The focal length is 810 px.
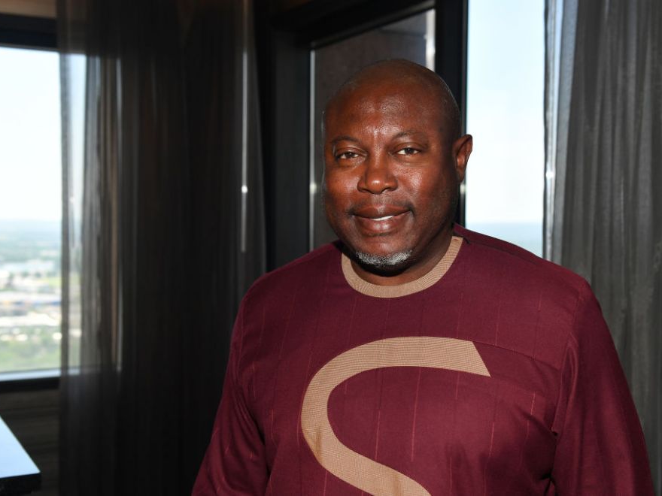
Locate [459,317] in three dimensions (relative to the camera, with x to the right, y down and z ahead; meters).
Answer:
(0.16, 0.09, 1.04)

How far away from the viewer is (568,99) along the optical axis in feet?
6.06

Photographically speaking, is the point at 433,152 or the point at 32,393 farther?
the point at 32,393

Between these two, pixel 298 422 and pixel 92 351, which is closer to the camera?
pixel 298 422

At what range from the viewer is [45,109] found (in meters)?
3.44

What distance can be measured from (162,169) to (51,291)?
730mm

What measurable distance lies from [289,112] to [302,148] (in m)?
0.17

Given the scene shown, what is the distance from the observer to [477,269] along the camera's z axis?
42.4 inches

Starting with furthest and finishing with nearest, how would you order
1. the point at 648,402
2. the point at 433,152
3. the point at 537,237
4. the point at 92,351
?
the point at 92,351 > the point at 537,237 > the point at 648,402 > the point at 433,152

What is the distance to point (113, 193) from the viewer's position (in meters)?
3.23

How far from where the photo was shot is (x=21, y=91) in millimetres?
3400

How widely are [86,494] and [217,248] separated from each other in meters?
1.11

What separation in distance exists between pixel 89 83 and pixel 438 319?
2.48 metres

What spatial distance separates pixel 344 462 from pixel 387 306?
0.21 meters

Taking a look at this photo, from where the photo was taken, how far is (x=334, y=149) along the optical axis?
1.04 meters

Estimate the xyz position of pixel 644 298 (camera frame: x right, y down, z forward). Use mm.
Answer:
(649, 105, 1678)

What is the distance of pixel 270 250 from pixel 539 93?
1674mm

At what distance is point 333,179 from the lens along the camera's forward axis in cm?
104

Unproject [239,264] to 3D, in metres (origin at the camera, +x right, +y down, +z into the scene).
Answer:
(-0.38, 0.07, 3.42)

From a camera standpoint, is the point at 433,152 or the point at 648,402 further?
the point at 648,402

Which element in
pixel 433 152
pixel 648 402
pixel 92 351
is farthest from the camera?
pixel 92 351

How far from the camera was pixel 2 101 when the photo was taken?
3.37 metres

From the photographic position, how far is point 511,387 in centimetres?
97
